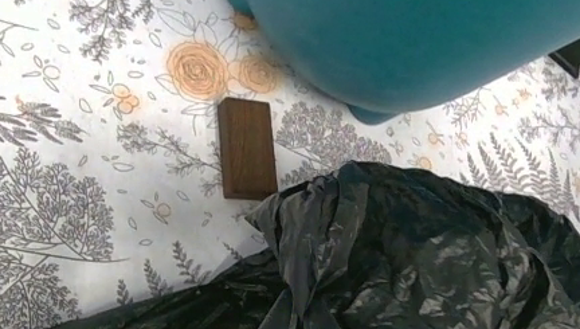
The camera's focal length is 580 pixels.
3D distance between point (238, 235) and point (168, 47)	121 millimeters
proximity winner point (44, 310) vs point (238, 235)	point (44, 310)
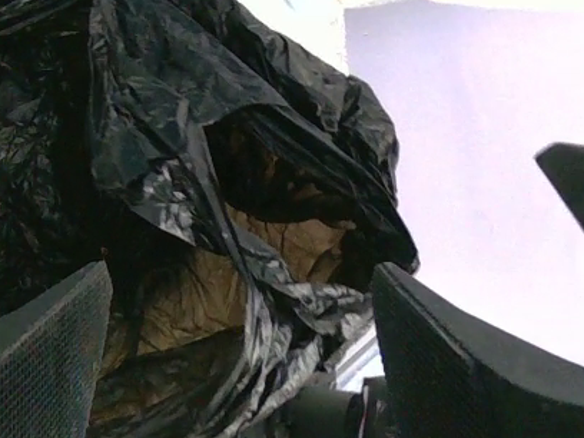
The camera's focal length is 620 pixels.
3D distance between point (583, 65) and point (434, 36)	176 millimeters
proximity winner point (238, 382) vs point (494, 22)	point (238, 382)
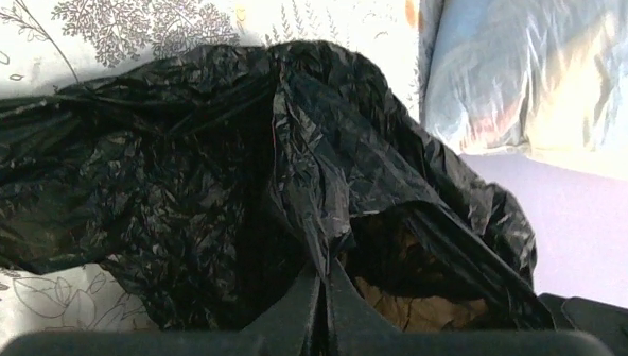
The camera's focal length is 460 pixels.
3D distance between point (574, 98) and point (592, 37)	66 millimeters
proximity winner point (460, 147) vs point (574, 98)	point (574, 98)
